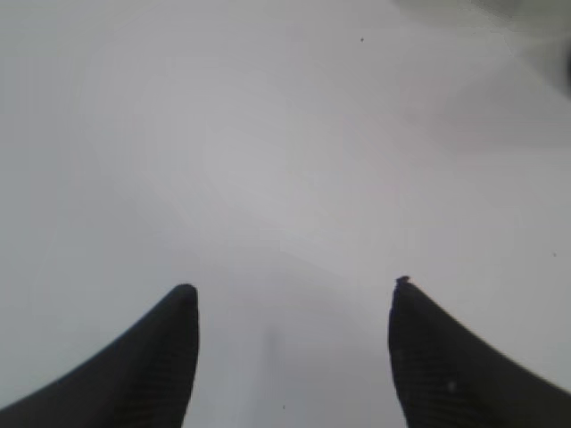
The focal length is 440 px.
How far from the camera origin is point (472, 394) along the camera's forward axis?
0.232 feet

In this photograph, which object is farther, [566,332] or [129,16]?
[129,16]

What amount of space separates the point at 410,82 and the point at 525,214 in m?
0.091

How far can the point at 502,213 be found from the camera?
0.228 m

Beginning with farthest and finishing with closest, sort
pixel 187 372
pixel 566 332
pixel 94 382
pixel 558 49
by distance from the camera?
pixel 558 49
pixel 566 332
pixel 187 372
pixel 94 382

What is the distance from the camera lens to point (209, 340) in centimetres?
22.1

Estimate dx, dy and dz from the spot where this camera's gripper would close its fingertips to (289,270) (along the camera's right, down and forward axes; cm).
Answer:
(0.0, 0.5, 10.6)

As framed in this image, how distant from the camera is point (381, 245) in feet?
0.744

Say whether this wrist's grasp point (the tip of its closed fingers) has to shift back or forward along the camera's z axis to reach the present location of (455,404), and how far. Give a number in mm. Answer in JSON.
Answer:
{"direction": "back", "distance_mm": 42}

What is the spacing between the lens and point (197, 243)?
23.0cm

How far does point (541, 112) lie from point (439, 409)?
0.204 meters

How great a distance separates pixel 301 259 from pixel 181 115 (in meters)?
0.104

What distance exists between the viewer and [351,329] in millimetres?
220

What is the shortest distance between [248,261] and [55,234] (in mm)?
103

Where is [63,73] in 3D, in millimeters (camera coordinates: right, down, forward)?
(-126, -72, 252)

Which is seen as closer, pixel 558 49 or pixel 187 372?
pixel 187 372

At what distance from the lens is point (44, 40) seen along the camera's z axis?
25.7 cm

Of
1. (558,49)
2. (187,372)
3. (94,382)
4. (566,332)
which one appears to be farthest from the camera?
(558,49)

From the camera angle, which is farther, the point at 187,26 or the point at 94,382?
the point at 187,26

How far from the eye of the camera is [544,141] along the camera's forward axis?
0.234 meters

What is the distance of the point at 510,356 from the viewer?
0.215 meters

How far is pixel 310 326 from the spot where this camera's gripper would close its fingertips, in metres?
0.106

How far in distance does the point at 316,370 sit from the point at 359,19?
19.2 cm

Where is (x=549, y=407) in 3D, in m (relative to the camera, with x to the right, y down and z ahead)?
(0.039, 0.031, 0.065)

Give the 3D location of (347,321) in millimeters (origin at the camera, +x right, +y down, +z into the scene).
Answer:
(31, 61, 220)

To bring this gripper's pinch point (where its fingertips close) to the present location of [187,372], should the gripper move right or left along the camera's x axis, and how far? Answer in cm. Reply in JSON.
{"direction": "left", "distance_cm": 2.6}

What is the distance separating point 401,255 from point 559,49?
0.146 metres
